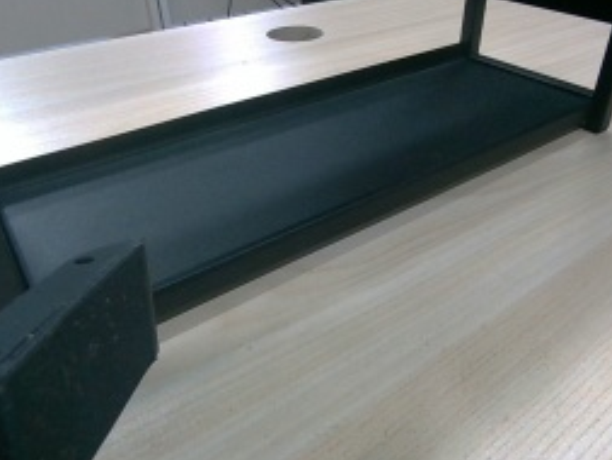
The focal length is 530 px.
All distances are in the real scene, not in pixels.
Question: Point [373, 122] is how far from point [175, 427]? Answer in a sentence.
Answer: A straight line from point [175, 427] to point [373, 122] would be 17.4cm long.

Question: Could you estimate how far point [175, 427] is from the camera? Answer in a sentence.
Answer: The camera sees point [175, 427] at a depth of 13.8cm.

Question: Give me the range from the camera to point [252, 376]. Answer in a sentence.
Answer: The distance between the lens and point [252, 376] is 14.9cm.

